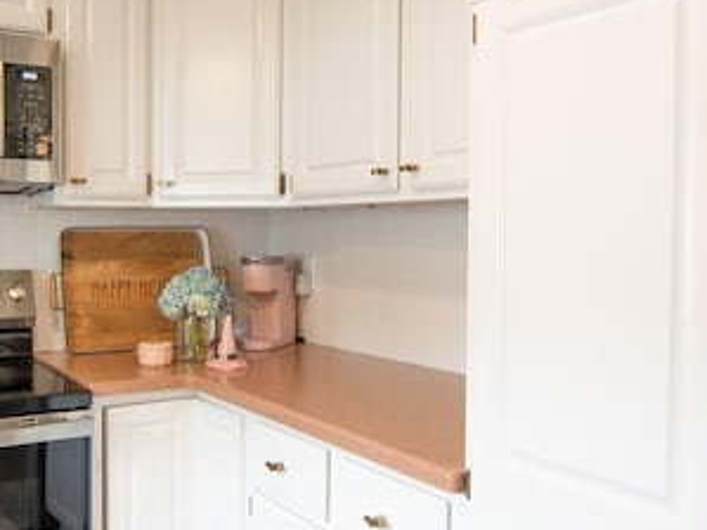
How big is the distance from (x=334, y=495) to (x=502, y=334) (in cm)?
63

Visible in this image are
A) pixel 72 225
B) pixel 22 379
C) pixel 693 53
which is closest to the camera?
pixel 693 53

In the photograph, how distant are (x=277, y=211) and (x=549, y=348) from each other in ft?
6.54

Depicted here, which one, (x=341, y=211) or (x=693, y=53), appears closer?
(x=693, y=53)

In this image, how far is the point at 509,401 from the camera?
1292 mm

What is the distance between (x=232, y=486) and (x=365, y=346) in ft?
2.40

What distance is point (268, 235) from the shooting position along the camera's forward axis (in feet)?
10.2

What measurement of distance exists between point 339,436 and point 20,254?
56.9 inches

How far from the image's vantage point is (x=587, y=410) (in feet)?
3.83

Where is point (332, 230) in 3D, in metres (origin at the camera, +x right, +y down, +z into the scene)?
(-0.08, -0.12, 2.83)

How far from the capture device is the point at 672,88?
41.5 inches

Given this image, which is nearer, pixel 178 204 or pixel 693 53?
pixel 693 53

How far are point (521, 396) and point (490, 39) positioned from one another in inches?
22.2

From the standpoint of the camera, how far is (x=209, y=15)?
249 cm

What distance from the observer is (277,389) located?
2.04m

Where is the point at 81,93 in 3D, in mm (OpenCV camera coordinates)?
(-836, -528, 2375)

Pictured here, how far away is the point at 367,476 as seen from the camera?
1.62 m

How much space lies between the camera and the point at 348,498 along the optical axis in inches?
65.9

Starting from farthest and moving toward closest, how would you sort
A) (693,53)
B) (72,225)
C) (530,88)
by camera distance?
(72,225) → (530,88) → (693,53)

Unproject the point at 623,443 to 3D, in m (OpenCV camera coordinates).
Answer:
(0.35, 0.24, 1.12)

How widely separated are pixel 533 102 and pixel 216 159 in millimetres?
1441

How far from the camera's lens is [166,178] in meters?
2.50

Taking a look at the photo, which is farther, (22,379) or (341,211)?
(341,211)
